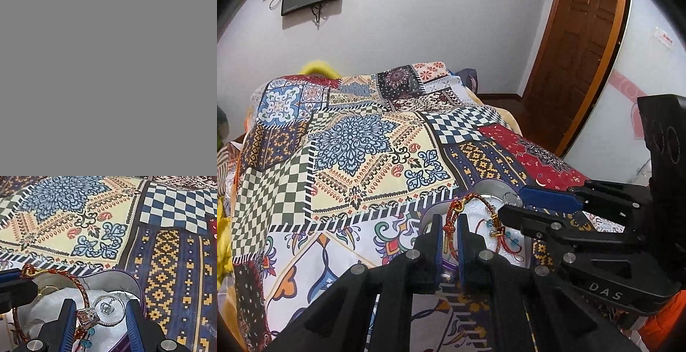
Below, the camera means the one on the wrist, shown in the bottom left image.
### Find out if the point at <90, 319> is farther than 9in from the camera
no

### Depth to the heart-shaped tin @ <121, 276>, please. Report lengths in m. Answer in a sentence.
The camera sees the heart-shaped tin @ <121, 276> at a depth of 0.160m.

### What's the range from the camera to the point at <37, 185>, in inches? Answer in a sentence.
The point at <37, 185> is at a depth of 11.9in.

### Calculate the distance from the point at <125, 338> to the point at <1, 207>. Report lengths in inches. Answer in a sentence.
The 3D distance between the point at <125, 338> and the point at <1, 207> comes to 10.6in.

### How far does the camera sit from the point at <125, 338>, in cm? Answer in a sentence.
The point at <125, 338> lies at roughly 12.7cm from the camera.

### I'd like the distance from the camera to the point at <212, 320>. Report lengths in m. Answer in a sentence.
The point at <212, 320> sits 0.148m from the camera.

